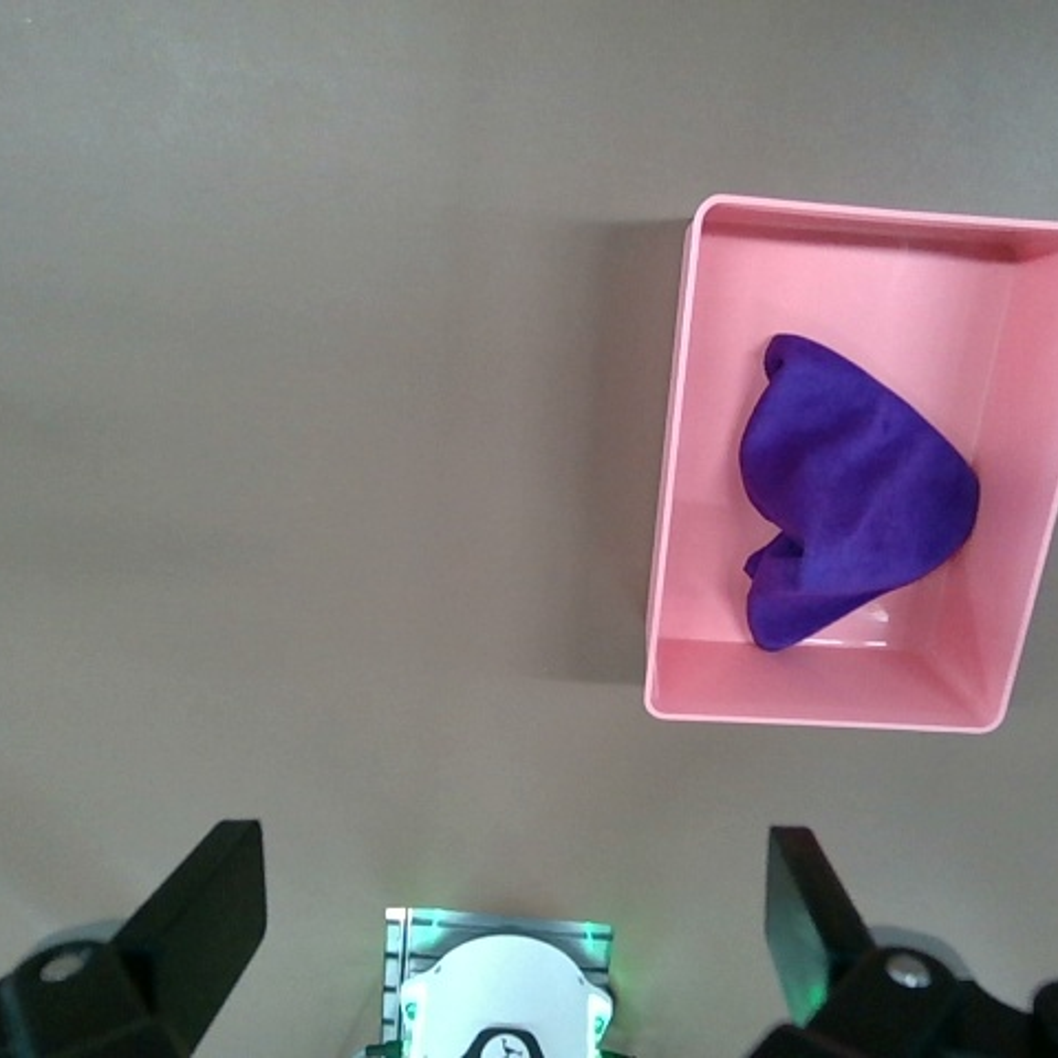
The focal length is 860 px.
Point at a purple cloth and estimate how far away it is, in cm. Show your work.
Position in the image: (867, 490)
Endpoints: (748, 494), (976, 481)
Span in pixels = sqrt((976 - 748)^2 + (494 - 481)^2) = 228 px
Actual span ≈ 15.9 cm
Depth = focal length * actual span / span in pixels = 860 * 15.9 / 228 = 60.0 cm
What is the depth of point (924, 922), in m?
0.746
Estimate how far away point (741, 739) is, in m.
0.680
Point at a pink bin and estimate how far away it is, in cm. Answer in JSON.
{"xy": [975, 314], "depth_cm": 57.1}
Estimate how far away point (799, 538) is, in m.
0.569
